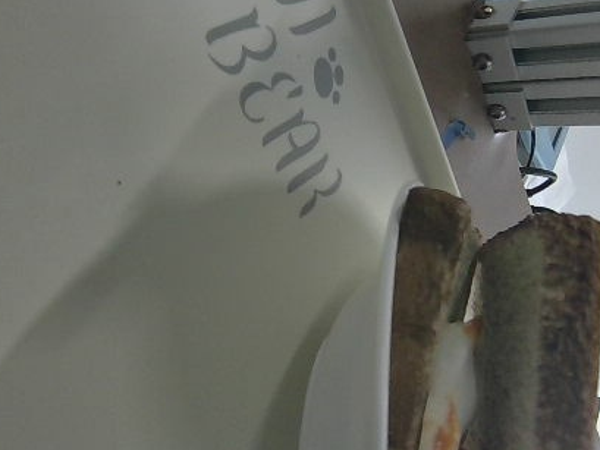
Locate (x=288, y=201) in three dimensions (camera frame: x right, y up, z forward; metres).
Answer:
(-0.004, 0.008, 0.234)

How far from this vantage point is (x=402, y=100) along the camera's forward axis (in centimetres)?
28.6

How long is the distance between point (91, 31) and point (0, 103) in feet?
0.102

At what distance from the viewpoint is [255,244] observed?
222mm

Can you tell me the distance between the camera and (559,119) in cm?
34.9

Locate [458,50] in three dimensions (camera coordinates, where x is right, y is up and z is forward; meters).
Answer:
(0.079, 0.087, 0.334)

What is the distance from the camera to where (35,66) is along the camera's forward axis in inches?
6.18

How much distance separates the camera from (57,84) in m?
0.162

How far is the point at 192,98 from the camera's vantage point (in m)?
0.197

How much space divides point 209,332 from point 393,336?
0.188 ft

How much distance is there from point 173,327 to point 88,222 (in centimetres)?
4.2

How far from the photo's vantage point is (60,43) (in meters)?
0.162

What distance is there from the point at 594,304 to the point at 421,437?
0.192 ft

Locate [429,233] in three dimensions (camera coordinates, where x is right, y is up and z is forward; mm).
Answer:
(36, -2, 191)

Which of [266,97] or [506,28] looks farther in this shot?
[506,28]

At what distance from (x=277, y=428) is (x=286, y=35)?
13.3cm

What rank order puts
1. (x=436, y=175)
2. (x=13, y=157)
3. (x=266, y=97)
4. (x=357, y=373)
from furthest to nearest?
1. (x=436, y=175)
2. (x=266, y=97)
3. (x=357, y=373)
4. (x=13, y=157)

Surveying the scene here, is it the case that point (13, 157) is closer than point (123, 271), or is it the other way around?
point (13, 157)

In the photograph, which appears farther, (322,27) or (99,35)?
(322,27)

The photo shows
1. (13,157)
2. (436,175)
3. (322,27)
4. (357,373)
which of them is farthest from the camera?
(436,175)

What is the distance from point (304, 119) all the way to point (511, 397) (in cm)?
11.4

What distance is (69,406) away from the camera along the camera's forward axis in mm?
170

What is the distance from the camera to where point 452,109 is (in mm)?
333
